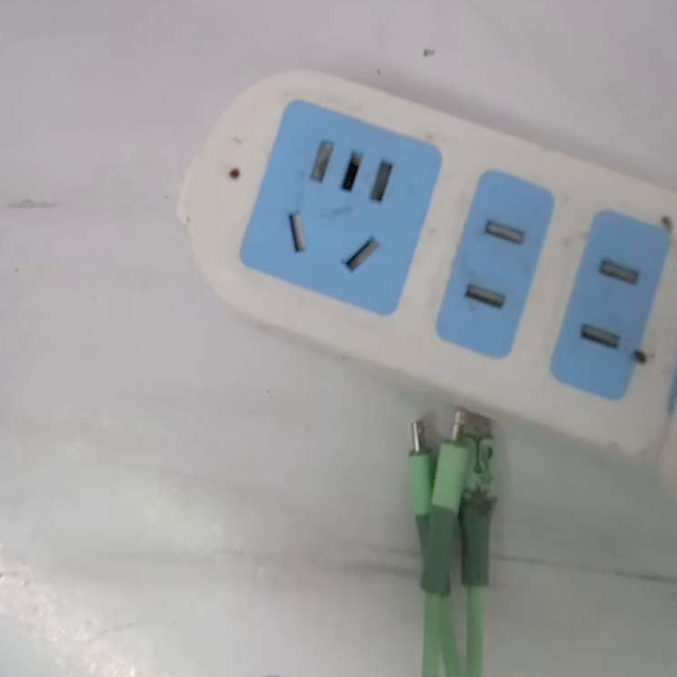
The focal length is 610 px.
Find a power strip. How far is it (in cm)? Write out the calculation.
Position in the image: (440, 249)
Edge pixels: (410, 380), (494, 132)
Span in the image = √((494 − 410)² + (380 − 132)²) = 262 px
True span ≈ 5.0 cm
Depth = focal length × true span / span in the image = 610 × 5.0 / 262 = 11.6 cm
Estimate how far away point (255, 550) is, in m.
0.149
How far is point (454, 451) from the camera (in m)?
0.142
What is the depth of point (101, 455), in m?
0.151
